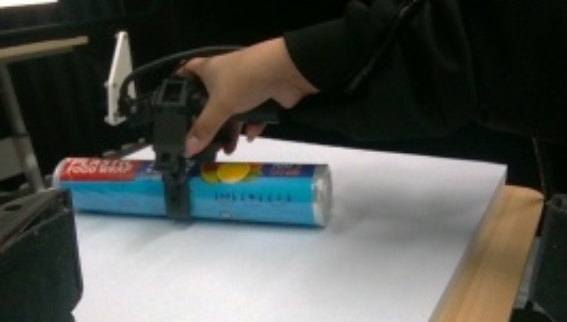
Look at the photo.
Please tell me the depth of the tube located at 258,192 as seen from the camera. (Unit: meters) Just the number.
0.437
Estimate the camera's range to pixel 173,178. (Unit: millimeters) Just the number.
438
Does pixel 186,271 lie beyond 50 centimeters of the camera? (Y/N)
N.
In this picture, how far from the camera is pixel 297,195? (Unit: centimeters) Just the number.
42.6
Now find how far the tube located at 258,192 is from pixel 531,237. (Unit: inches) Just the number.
10.3
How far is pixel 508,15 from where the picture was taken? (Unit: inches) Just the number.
13.4
